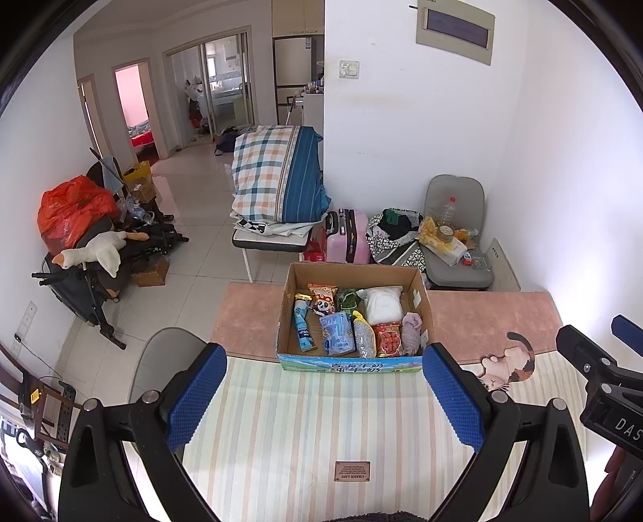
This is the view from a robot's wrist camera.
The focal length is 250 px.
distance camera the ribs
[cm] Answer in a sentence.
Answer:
I don't see any ribs in this image.
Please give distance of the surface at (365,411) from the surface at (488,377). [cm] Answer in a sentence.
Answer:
distance from the surface at (365,411) to the surface at (488,377) is roughly 35.0 cm
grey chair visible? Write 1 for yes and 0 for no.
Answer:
1
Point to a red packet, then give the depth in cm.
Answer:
(388,341), 54.6 cm
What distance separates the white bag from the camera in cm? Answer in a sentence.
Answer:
The camera's distance to the white bag comes out to 58.7 cm.
